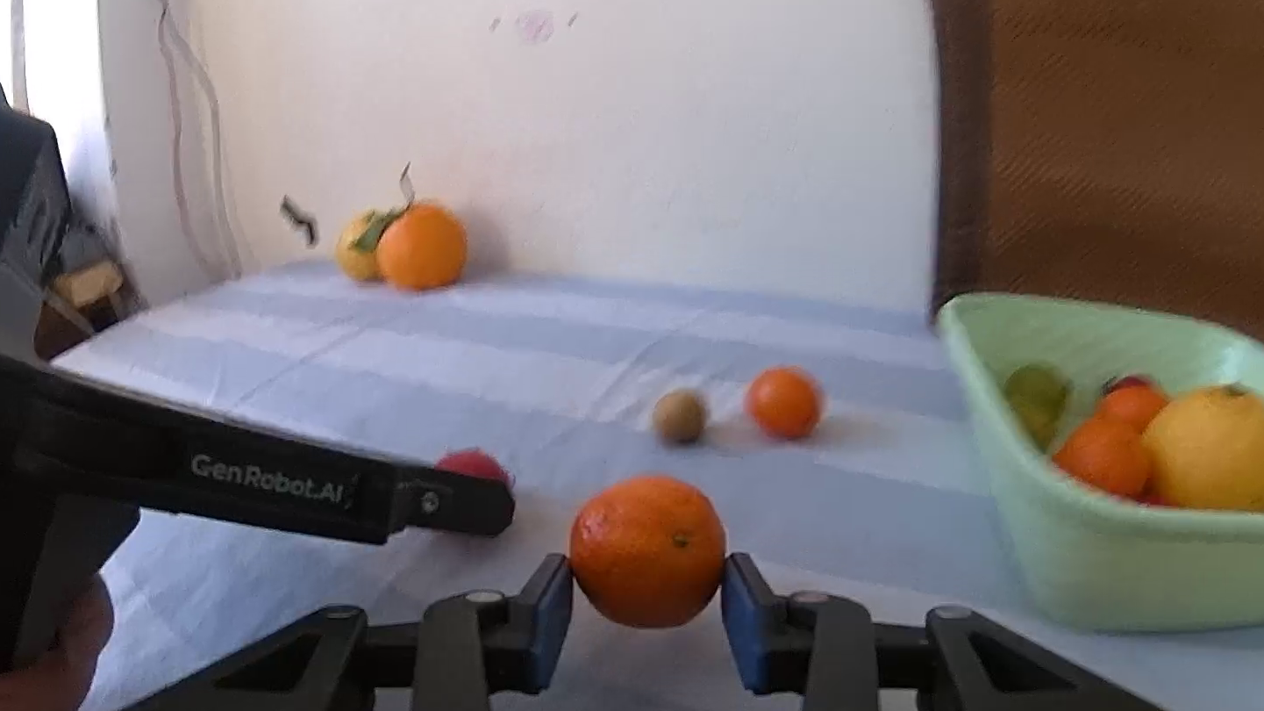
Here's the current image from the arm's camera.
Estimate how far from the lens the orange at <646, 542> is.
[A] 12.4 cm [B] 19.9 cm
[A] 12.4 cm
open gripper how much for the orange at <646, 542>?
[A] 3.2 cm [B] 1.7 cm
[A] 3.2 cm
